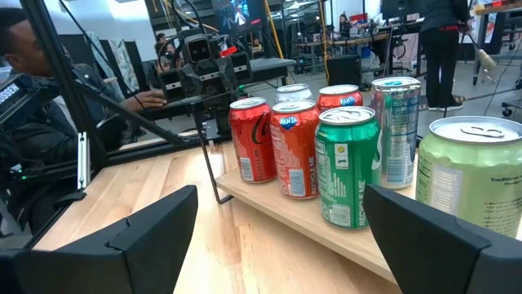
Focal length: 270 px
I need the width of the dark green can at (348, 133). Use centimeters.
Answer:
6.3
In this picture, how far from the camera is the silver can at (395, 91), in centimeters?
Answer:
29.7
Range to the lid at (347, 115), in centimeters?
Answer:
25.9
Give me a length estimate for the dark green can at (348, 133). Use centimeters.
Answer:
12.9
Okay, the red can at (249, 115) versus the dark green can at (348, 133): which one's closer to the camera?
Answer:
dark green can
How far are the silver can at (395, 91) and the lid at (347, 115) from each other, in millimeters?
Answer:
85
